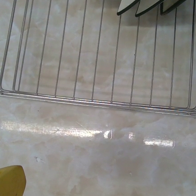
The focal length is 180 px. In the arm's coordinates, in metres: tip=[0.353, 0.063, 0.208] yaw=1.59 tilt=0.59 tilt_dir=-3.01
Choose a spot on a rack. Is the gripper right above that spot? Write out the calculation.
Rack: pixel (101, 102)
Going straight down, the gripper lands at: (118, 145)
Offset right in the picture ≈ -0.029 m
Offset up in the picture ≈ 0.072 m
Picture right, in the arm's axes = (cos(yaw), sin(yaw)) = (cos(1.59), sin(1.59)) = (-0.019, 1.000)
Picture up, in the arm's axes = (-sin(yaw), cos(yaw)) = (-1.000, -0.019)
Move = offset right × picture right + offset up × picture up = -0.029 × (-0.019, 1.000) + 0.072 × (-1.000, -0.019) = (-0.071, -0.030) m
New position = tip + move = (0.353, 0.063) + (-0.071, -0.030) = (0.282, 0.033) m
Length of the move = √((-0.071)² + (-0.030)²) = 0.077 m
Lined up (within 0.02 m)? 0.077 ≥ 0.02, so no
